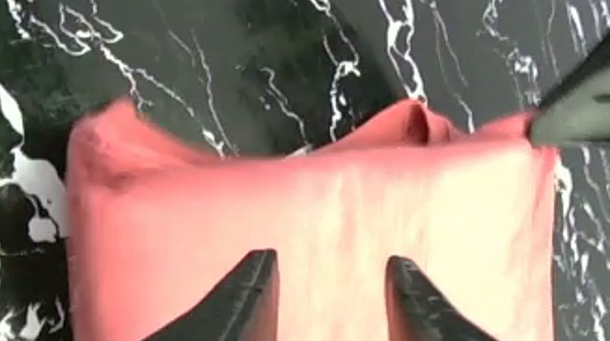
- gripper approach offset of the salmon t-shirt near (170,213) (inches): 1.6
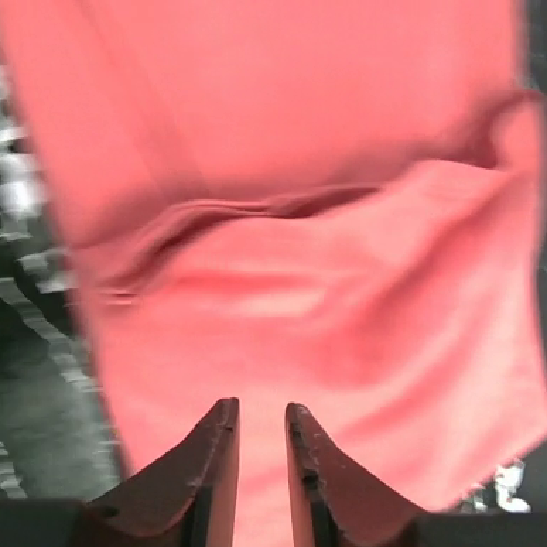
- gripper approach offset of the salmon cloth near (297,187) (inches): 4.5
